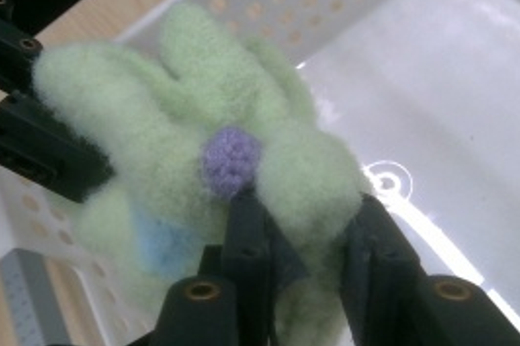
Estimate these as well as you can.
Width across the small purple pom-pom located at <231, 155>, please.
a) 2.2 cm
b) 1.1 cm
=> b) 1.1 cm
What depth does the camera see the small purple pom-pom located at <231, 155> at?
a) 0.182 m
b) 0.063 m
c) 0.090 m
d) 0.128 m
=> c) 0.090 m
